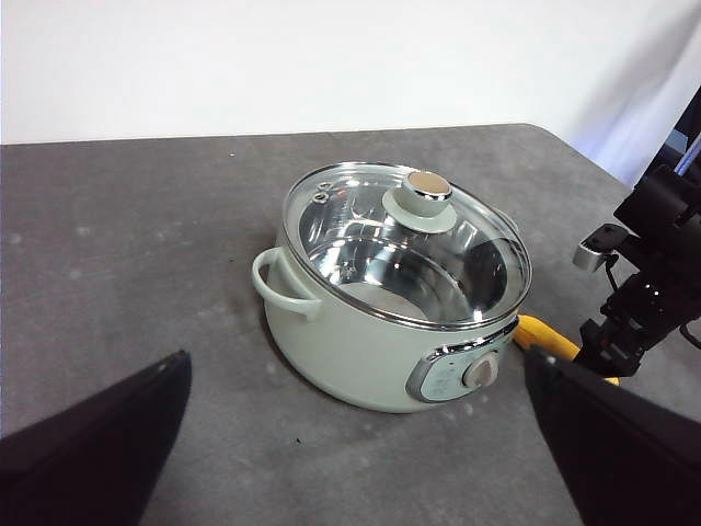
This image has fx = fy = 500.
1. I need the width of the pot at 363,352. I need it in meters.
0.221 m, roughly.
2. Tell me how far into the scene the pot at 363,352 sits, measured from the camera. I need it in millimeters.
That's 402 mm.
